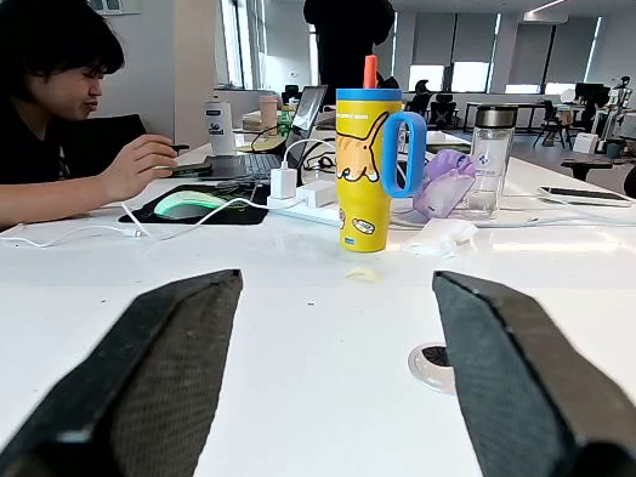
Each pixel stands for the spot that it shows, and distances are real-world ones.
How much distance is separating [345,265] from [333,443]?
266 mm

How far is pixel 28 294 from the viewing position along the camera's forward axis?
1.312ft

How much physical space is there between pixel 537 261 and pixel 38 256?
25.94 inches

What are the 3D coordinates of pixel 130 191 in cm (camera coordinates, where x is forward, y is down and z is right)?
(67.9, -8.4, -33.5)

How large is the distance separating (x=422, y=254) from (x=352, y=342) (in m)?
0.236

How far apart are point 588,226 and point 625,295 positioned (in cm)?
26.9

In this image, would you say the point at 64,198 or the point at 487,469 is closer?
the point at 487,469

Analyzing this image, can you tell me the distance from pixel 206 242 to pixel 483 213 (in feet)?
1.587

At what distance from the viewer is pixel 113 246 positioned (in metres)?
0.530

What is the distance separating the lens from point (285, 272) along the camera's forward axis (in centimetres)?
45.0

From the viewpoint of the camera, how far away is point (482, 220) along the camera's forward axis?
0.639 metres

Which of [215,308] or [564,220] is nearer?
[215,308]

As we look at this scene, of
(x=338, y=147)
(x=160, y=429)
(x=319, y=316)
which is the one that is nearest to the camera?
(x=160, y=429)

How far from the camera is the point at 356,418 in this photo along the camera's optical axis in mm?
240

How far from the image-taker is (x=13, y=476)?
0.144 feet

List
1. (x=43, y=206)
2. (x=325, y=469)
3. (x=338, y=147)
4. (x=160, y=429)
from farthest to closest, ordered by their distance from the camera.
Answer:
(x=43, y=206) → (x=338, y=147) → (x=325, y=469) → (x=160, y=429)

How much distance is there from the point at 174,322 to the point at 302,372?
0.767 feet

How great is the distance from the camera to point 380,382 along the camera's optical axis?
27.1 cm

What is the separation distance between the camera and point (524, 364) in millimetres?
56

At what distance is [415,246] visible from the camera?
527mm

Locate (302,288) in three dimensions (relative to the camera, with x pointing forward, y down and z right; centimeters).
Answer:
(41.1, 5.7, -1.7)

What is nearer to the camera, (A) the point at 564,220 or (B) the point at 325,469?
(B) the point at 325,469

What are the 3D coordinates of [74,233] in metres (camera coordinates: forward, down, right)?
(0.581, -0.006, -0.371)
